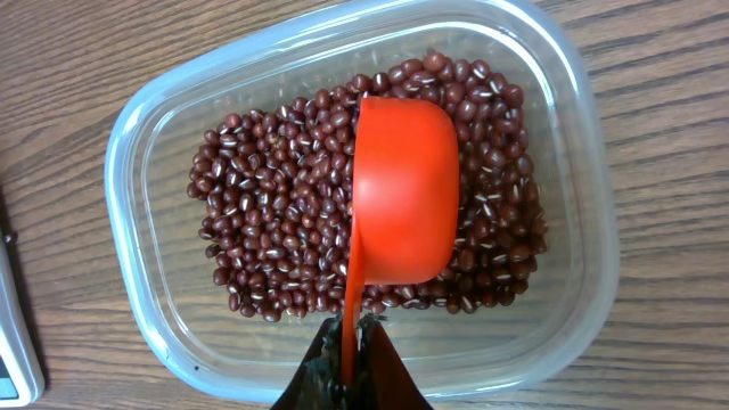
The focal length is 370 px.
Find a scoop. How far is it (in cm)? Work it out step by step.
Position in the image: (406, 160)
Opposite edges: (351, 240), (451, 247)
Size in pixels = √((451 - 351)² + (247 - 240)²) = 100 px
Actual size ≈ 2.9 cm
Distance from the camera = focal length × actual size / size in pixels = 370 × 2.9 / 100 = 10.7 cm
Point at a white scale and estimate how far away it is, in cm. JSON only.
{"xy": [21, 376], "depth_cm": 24.6}
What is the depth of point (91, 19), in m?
0.220
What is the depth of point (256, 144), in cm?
15.2
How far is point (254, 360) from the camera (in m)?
0.211
